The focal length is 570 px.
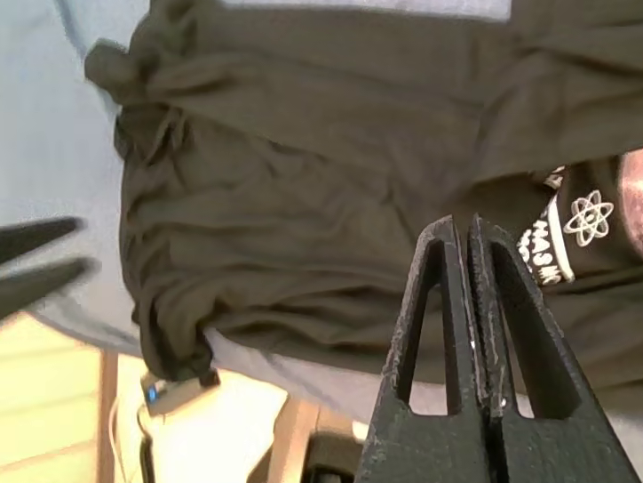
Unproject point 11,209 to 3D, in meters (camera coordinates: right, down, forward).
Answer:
(-0.304, -0.032, 0.635)

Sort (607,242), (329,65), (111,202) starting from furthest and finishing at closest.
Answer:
(111,202)
(329,65)
(607,242)

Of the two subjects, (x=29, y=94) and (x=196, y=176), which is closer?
(x=196, y=176)

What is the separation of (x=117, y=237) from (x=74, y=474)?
1.29 m

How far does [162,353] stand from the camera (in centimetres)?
46.9

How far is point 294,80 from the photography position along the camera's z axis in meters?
0.37

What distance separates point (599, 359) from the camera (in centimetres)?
23.4

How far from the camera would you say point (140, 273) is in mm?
465

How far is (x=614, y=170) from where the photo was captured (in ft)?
0.76

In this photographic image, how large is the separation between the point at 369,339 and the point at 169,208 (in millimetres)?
193

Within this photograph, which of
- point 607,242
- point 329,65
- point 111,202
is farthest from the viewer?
point 111,202

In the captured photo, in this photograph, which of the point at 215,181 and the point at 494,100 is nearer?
the point at 494,100

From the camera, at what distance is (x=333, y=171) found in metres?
0.35

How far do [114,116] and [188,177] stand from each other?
0.11 metres

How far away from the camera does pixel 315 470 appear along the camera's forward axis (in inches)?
31.98

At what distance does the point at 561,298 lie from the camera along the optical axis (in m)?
0.25

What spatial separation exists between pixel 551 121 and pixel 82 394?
5.163ft

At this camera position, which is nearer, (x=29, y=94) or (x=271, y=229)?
(x=271, y=229)

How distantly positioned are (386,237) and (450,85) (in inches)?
3.57

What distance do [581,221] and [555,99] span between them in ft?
0.18

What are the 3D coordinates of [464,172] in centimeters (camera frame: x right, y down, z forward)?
(7.4, -3.5, 28.9)

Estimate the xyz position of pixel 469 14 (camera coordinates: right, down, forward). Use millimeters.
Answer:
(76, -116, 285)

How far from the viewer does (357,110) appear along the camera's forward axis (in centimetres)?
33.6
